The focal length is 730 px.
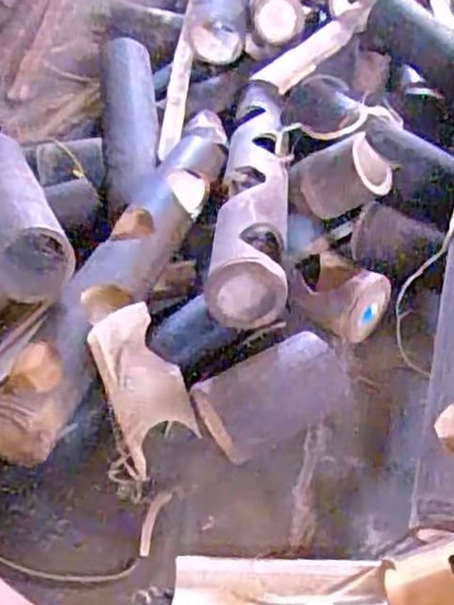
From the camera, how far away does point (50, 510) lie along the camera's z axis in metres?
0.67

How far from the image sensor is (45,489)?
2.215 ft

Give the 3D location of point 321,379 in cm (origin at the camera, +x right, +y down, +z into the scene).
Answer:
(9.2, 7.5, 71.1)

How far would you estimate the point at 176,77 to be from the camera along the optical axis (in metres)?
1.11

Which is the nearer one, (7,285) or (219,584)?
(219,584)

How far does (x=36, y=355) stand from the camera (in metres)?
0.67

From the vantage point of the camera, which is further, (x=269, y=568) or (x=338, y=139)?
(x=338, y=139)

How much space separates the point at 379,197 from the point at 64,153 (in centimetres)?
40.9

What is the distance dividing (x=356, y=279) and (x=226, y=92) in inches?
16.95

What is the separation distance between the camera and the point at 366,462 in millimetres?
691

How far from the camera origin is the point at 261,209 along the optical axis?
2.557 ft

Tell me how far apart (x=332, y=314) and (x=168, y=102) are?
18.17 inches

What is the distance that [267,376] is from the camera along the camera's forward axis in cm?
71.7

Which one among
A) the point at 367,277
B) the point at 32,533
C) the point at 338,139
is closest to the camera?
the point at 32,533

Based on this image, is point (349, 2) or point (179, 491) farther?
point (349, 2)

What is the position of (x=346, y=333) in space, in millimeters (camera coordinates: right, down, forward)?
(129, 33, 781)

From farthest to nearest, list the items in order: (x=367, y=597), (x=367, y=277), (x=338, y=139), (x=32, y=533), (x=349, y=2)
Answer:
(x=349, y=2), (x=338, y=139), (x=367, y=277), (x=32, y=533), (x=367, y=597)

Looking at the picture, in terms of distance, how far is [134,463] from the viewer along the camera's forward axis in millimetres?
681

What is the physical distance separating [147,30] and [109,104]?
10.29 inches

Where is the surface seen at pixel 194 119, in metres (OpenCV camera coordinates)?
(-0.045, -0.255, 1.018)

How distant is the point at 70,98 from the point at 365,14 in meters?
0.48

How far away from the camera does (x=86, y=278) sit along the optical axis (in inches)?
28.24

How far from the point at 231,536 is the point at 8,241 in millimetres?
345
